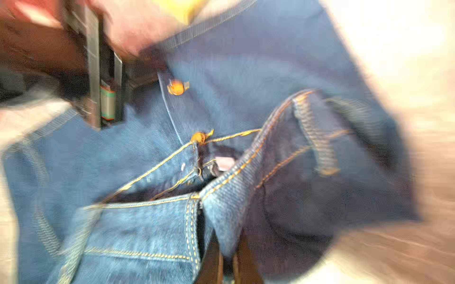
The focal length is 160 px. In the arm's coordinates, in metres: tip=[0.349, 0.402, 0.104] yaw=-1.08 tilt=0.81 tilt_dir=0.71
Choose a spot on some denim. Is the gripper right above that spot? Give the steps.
Denim: at (125, 198)
Where the gripper would land: (242, 215)
Gap right in the image ≈ -0.136 m
Gap up in the image ≈ 0.014 m
Image right, in the arm's axes = (cos(yaw), sin(yaw)) = (cos(-1.08), sin(-1.08)) = (0.471, -0.882)
Image up, in the arm's axes = (-sin(yaw), cos(yaw)) = (0.882, 0.471)
Move = gap right · image right + gap up · image up = -0.136 · (0.471, -0.882) + 0.014 · (0.882, 0.471) = (-0.052, 0.127) m
New position = tip + move = (0.349, 0.402) + (-0.052, 0.127) = (0.297, 0.529) m
Distance to move = √((-0.052)² + 0.127²) = 0.137 m
Lined up (within 0.02 m)? 0.137 ≥ 0.02, so no
